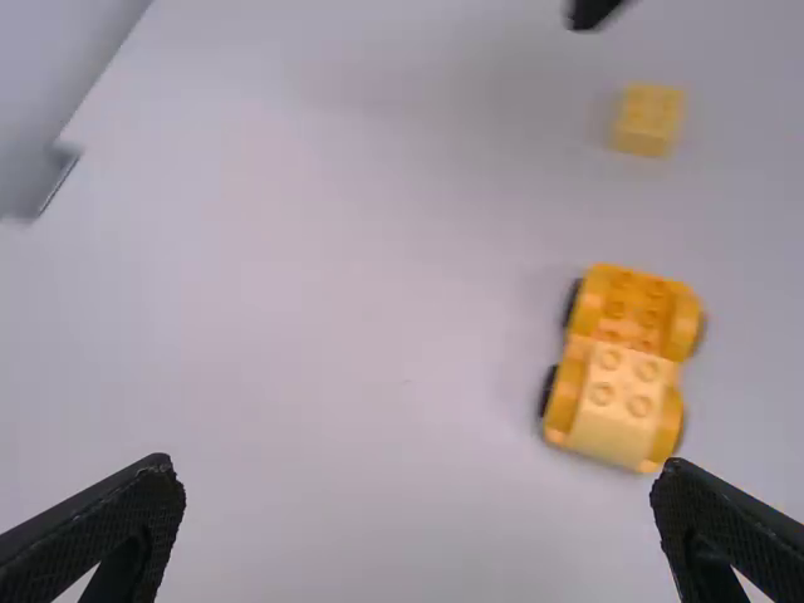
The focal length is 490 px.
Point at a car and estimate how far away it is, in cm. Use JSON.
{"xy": [609, 405], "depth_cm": 20.8}
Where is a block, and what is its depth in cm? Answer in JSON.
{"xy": [651, 109], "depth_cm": 27.9}
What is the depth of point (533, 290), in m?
0.273
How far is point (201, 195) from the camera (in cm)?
33.0
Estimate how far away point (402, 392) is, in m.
0.263
